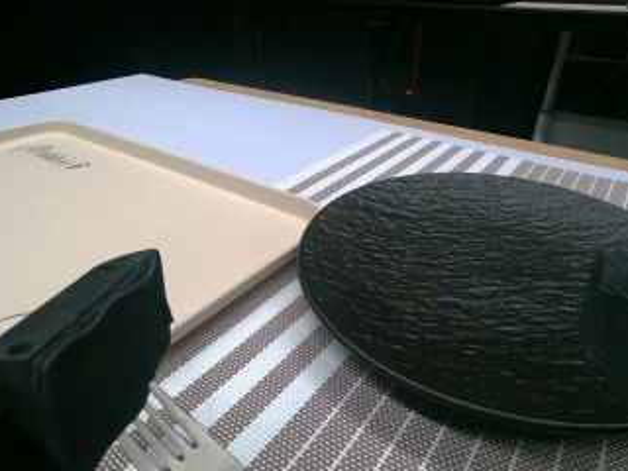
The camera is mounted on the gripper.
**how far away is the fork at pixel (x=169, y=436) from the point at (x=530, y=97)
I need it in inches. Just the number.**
68.8

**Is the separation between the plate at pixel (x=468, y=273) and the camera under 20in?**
Yep

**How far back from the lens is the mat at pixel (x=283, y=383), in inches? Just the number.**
7.1

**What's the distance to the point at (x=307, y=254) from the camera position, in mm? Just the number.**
223

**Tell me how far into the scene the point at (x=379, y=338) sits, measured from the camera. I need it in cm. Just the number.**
17.6

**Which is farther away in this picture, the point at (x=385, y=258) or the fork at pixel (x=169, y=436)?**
point at (x=385, y=258)

